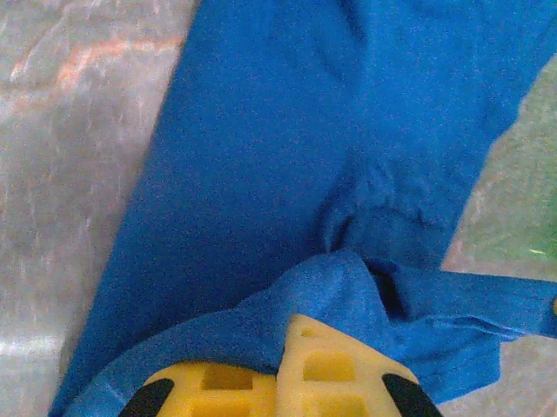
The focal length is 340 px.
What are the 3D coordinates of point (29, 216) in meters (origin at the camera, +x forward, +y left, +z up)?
(0.142, 0.103, -0.003)

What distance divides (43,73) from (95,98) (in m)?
0.019

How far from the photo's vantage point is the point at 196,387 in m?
0.062

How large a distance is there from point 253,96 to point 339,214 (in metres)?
0.085

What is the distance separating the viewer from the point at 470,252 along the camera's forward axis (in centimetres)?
30.0

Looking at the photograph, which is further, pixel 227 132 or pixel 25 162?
pixel 227 132

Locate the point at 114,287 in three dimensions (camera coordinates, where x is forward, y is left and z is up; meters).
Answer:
(0.163, 0.076, -0.038)

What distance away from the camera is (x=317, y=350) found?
0.072m

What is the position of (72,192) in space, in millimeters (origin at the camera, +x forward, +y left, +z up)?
(148, 88, 7)

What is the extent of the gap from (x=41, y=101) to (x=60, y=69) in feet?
0.049

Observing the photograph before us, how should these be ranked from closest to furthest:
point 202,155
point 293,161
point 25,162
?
point 25,162 < point 202,155 < point 293,161

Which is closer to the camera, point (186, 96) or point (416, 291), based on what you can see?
point (186, 96)

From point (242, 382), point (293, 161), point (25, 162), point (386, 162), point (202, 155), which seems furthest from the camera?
point (386, 162)

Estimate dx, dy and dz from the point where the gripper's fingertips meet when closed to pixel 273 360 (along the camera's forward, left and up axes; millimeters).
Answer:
(-24, 1, 4)

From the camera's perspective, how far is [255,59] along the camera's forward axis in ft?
0.547

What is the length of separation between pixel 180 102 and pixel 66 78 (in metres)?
0.046

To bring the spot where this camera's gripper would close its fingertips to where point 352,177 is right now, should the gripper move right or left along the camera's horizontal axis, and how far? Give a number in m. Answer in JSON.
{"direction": "right", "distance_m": 0.046}

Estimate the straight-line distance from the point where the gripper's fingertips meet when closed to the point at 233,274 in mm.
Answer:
99

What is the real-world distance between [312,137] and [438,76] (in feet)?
0.345

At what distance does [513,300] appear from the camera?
7.06 inches

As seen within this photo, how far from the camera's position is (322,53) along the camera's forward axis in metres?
0.180

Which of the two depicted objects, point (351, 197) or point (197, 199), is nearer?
point (197, 199)

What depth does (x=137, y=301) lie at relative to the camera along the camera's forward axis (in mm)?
169

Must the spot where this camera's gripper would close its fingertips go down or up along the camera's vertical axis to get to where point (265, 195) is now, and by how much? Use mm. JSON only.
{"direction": "up", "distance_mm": 42}

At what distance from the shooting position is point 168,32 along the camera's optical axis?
0.489ft

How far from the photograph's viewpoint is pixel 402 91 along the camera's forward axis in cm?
21.4

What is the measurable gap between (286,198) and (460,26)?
0.166 meters
